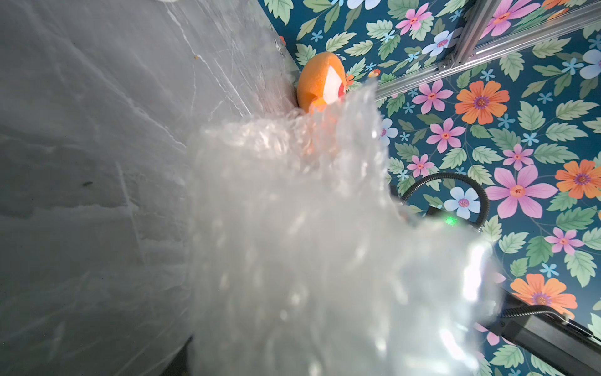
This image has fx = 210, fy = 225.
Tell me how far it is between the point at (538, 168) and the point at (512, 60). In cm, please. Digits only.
28.0
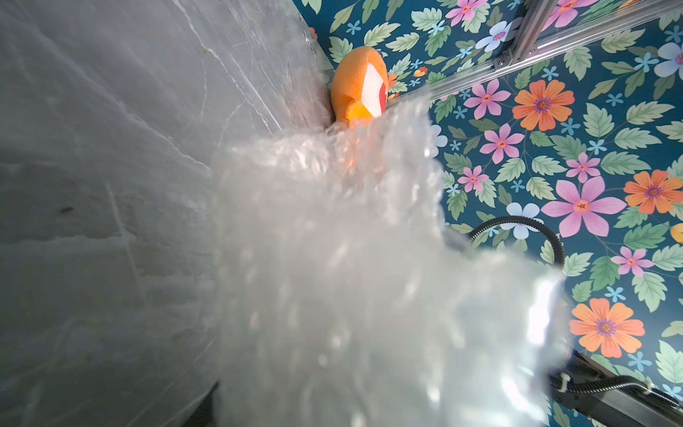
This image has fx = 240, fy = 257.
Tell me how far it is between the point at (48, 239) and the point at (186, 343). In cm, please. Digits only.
6.8
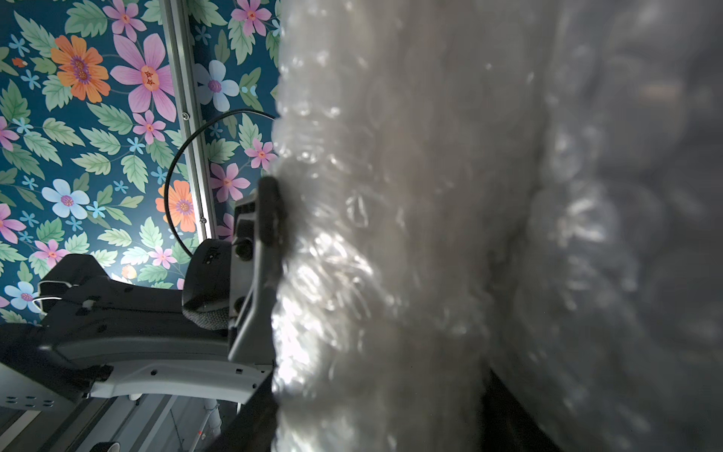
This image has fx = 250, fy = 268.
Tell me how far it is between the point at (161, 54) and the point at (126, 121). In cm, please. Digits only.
15.9
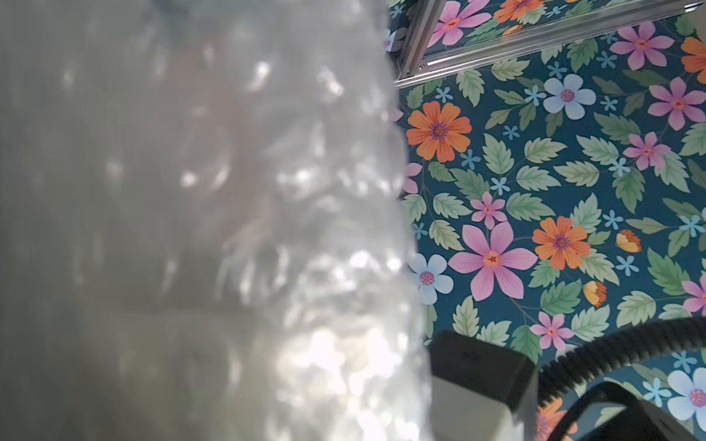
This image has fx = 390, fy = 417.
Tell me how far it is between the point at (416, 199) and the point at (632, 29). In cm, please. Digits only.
50.1
